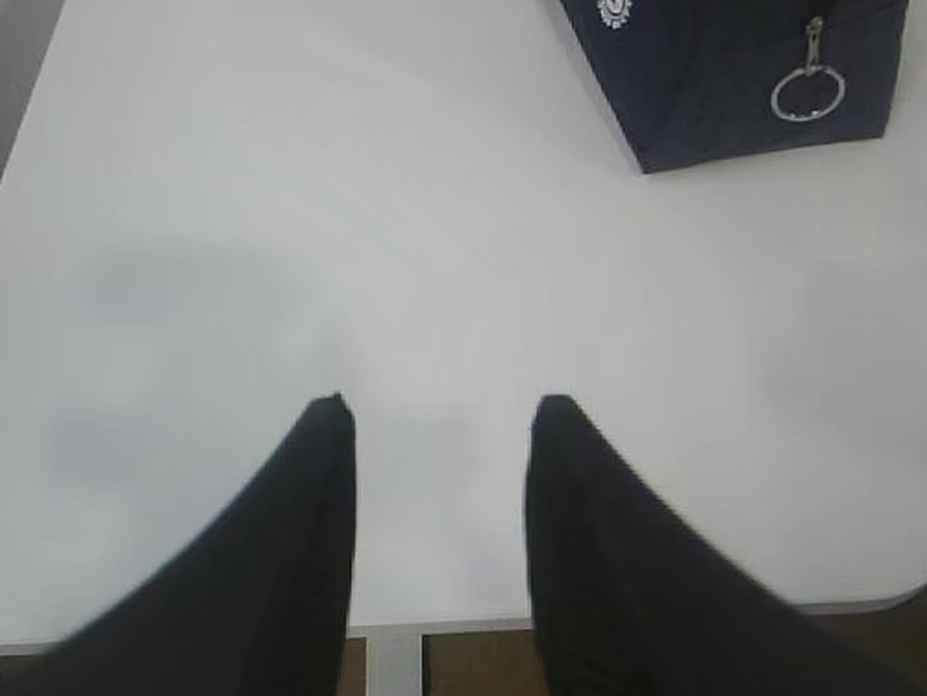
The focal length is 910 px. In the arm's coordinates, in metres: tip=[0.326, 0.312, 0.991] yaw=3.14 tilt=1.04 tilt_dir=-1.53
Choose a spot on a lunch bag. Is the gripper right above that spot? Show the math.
Lunch bag: pixel (718, 28)
Going straight down, the gripper lands: below the image
Error right in the image ≈ 0.104 m
Error up in the image ≈ 0.242 m
Image right, in the arm's axes = (cos(yaw), sin(yaw)) = (cos(3.14), sin(3.14)) = (-1.000, 0.002)
Image up, in the arm's axes = (-sin(yaw), cos(yaw)) = (-0.002, -1.000)
Move = error right · image right + error up · image up = 0.104 · (-1.000, 0.002) + 0.242 · (-0.002, -1.000) = (-0.104, -0.242) m
Goal = tip + move = (0.326, 0.312) + (-0.104, -0.242) = (0.222, 0.070) m
Distance to move = √((-0.104)² + (-0.242)²) = 0.263 m
Lined up (within 0.02 m)? 0.263 ≥ 0.02, so no
